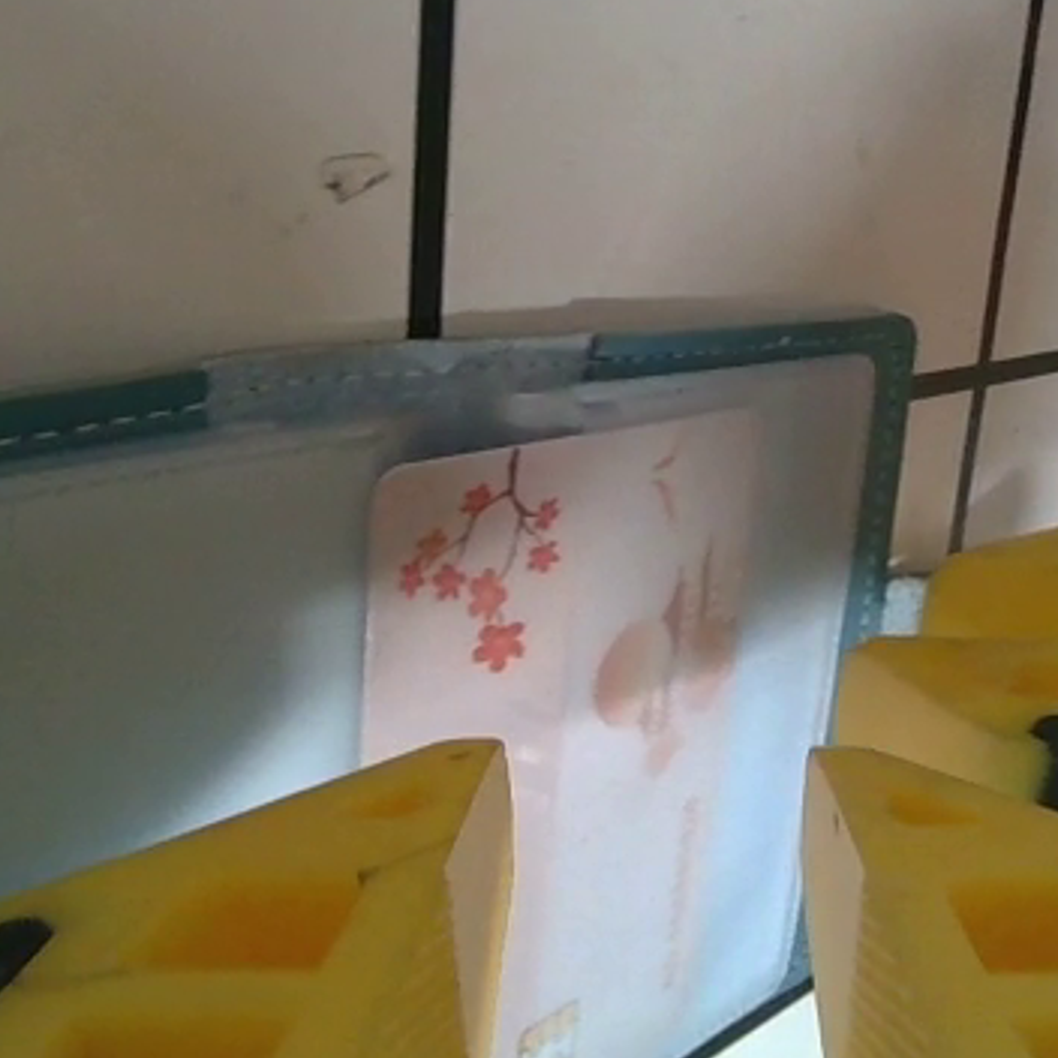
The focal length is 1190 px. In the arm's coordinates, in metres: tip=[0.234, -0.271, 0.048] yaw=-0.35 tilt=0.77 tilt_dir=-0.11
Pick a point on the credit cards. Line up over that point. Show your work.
Credit cards: at (587, 647)
Where the gripper would land: (399, 626)
Gap right in the picture ≈ 0.023 m
Gap up in the picture ≈ -0.012 m
Picture right, in the arm's axes = (cos(yaw), sin(yaw)) = (cos(-0.35), sin(-0.35)) = (0.939, -0.343)
Picture up, in the arm's axes = (-sin(yaw), cos(yaw)) = (0.343, 0.939)
Move = gap right × picture right + gap up × picture up = 0.023 × (0.939, -0.343) + (-0.012) × (0.343, 0.939) = (0.017, -0.019) m
New position = tip + move = (0.234, -0.271) + (0.017, -0.019) = (0.251, -0.290) m
Distance to move = √(0.017² + (-0.019)²) = 0.025 m
Already lined up (within 0.02 m)? 0.025 ≥ 0.02, so no
